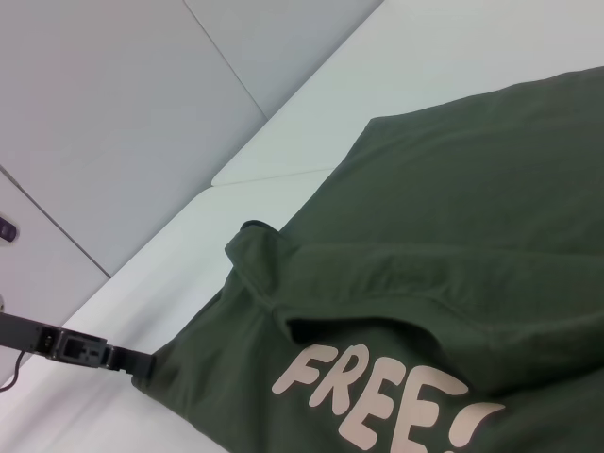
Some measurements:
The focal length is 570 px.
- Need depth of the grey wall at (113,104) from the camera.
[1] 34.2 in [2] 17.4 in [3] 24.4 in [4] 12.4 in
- 1
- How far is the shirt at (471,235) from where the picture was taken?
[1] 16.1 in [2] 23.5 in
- 1
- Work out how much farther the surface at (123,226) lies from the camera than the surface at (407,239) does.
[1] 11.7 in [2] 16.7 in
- 2
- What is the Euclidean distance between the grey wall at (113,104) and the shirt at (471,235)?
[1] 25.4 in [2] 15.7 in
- 1
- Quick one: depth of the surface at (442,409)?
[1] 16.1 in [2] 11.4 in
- 2
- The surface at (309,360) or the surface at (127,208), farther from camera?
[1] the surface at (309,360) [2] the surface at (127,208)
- 2
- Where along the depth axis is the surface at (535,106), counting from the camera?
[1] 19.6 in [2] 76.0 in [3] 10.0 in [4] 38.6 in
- 1
